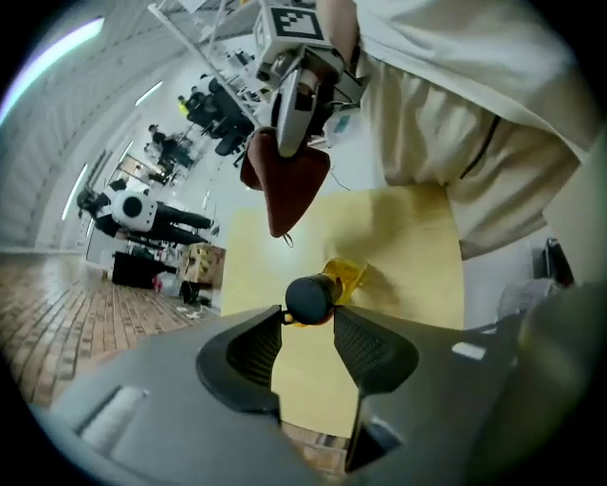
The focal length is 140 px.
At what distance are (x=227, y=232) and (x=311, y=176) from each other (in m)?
1.706

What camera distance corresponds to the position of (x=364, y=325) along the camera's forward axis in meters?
0.065

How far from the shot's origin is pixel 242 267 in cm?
38.2

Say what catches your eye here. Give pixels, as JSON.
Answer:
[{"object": "bottle", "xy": [343, 277]}]

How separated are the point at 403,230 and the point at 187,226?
2.966 meters

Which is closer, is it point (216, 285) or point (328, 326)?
point (328, 326)

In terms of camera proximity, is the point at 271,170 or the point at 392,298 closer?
the point at 271,170

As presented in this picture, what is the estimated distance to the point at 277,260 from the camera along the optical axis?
0.344 meters

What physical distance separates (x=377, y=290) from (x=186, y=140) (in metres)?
5.499

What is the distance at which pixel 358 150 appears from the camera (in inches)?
47.69

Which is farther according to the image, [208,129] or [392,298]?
[208,129]

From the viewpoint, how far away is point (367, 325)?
64 mm

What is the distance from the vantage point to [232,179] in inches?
74.17

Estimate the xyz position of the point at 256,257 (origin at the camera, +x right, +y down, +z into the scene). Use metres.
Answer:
(-0.131, 0.053, 0.371)

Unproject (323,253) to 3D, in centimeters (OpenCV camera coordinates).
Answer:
(4.0, 3.4, 30.3)

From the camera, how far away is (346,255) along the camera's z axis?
0.926 feet

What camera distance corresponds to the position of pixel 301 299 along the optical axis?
9.5cm

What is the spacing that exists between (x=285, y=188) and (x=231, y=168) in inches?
94.87
